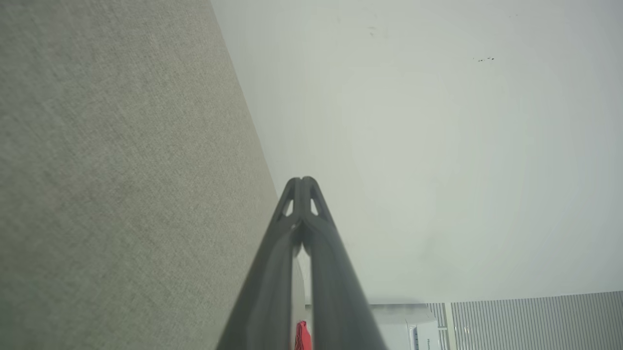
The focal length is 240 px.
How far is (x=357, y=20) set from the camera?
1.663 feet

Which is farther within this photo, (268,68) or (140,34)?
(268,68)

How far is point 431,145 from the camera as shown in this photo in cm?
66.6

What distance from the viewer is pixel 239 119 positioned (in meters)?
0.325

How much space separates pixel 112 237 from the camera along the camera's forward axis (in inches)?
5.53

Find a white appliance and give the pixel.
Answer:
(419, 330)

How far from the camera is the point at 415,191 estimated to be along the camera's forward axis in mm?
768

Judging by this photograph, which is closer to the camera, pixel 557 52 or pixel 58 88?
pixel 58 88

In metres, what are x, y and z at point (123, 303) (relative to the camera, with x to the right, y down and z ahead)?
(-0.119, 0.087, 0.143)

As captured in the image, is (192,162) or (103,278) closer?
(103,278)

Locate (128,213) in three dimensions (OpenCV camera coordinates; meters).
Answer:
(-0.120, 0.031, 0.152)

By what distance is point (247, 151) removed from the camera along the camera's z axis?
1.095 feet

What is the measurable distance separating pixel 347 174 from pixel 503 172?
46.5cm

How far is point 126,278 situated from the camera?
147mm

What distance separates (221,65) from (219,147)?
0.108 m

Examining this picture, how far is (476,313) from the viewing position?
43.08 inches

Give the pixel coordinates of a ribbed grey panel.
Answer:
[535, 321]

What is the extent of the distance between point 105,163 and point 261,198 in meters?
0.234

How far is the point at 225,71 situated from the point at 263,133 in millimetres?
371
